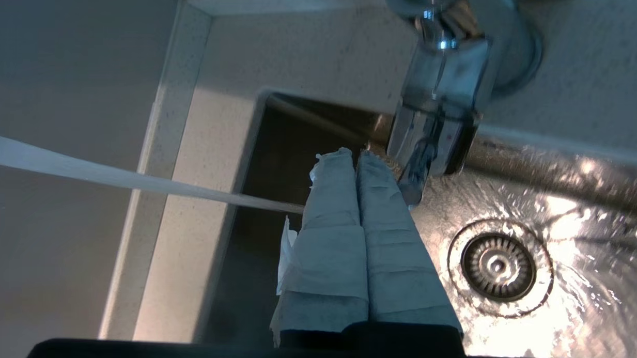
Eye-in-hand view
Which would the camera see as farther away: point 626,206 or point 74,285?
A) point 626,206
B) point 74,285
B) point 74,285
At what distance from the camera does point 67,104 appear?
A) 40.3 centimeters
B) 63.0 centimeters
A) 40.3 centimeters
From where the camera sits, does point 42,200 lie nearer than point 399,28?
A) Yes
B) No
B) No
